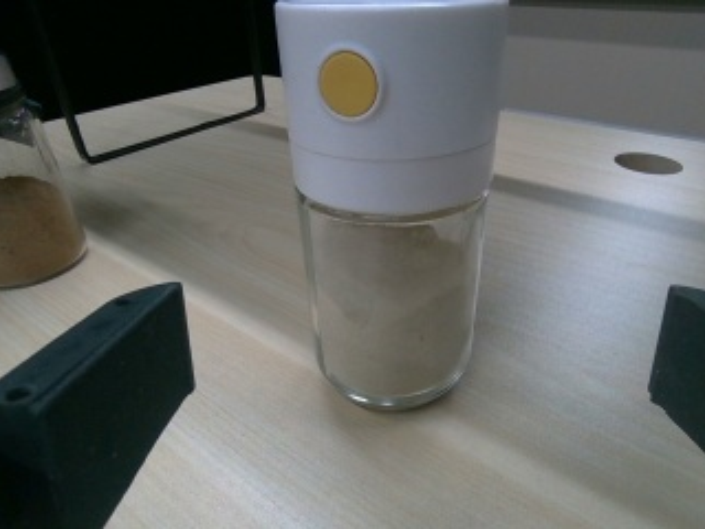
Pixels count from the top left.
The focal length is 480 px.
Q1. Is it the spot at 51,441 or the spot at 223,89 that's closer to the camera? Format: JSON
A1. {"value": "spot at 51,441"}

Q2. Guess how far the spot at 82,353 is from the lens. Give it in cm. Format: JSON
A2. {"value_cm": 7.0}

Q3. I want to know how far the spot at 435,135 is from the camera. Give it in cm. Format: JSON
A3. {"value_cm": 12.6}

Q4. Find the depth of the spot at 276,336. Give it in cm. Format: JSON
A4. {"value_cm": 22.2}

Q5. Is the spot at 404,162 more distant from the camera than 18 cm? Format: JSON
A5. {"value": false}

